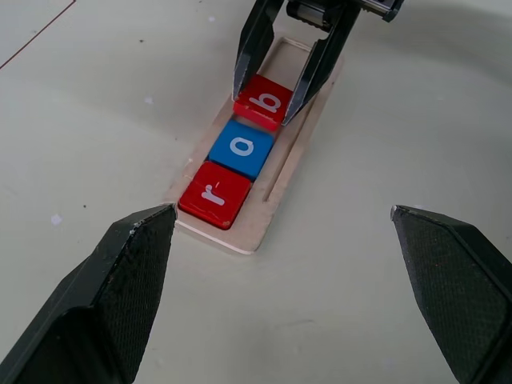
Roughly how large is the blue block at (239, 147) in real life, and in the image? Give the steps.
Real size ~ 3.1 cm
Edge pixels: (218, 137), (265, 159)
Apparent size = sqrt((265 - 218)**2 + (159 - 137)**2) = 52 px
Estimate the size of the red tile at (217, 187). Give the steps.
Real size ~ 3.2 cm
Edge pixels: (202, 219), (227, 169)
Apparent size = sqrt((227 - 202)**2 + (219 - 169)**2) = 56 px
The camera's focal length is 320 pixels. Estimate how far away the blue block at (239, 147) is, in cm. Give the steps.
Depth = focal length * real size / apparent size = 320 * 3.1 / 52 = 19.1 cm
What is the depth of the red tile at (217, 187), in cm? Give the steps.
Depth = focal length * real size / apparent size = 320 * 3.2 / 56 = 18.3 cm
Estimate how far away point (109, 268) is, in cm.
6.3
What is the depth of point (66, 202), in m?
0.17
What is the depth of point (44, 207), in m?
0.17
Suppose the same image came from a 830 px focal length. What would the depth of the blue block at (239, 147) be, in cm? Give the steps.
Depth = focal length * real size / apparent size = 830 * 3.1 / 52 = 49.5 cm
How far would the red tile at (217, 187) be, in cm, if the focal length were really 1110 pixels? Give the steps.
Depth = focal length * real size / apparent size = 1110 * 3.2 / 56 = 63.4 cm
